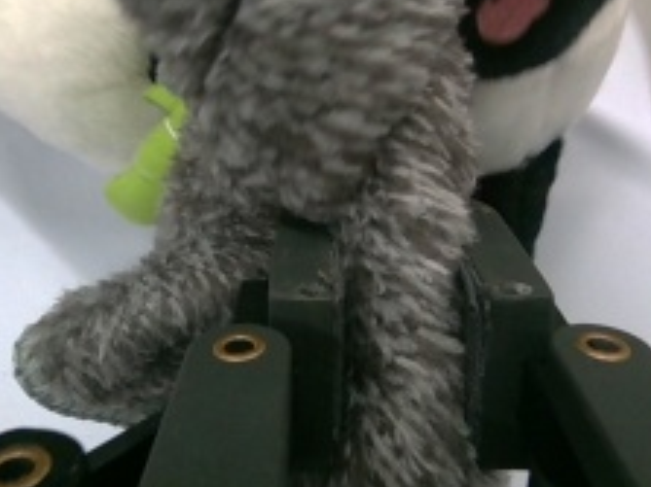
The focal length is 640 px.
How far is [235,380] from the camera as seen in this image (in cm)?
6.6

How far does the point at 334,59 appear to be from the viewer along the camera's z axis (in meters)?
0.079

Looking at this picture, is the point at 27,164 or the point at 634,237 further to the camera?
the point at 27,164

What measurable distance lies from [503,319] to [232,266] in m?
0.038

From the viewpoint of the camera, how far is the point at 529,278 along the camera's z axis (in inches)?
3.06

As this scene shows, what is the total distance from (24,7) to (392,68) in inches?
5.61

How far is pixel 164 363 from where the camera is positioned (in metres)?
0.093

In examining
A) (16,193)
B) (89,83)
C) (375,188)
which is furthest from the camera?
(16,193)

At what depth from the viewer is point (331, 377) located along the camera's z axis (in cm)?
7.6

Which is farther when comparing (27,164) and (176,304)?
(27,164)

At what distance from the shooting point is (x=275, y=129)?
8.4 cm

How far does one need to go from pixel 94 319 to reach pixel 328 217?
0.037 meters

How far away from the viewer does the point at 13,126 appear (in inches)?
10.99

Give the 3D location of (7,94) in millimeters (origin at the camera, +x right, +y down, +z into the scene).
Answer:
(-98, -46, 194)

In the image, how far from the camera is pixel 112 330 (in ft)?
0.299

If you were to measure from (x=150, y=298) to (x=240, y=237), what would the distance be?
0.051 ft

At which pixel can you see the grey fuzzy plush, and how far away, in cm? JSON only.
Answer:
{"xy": [328, 80], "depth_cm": 7.9}

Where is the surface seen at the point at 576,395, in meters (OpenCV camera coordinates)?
(0.025, 0.015, 0.065)
